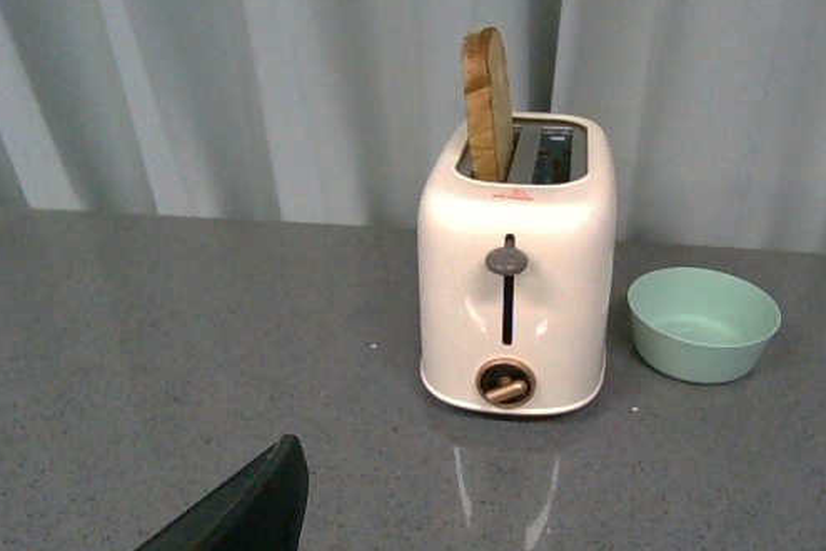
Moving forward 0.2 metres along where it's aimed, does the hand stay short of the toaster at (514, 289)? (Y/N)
Y.
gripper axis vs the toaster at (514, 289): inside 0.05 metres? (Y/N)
N.
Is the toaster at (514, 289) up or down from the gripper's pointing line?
Down.
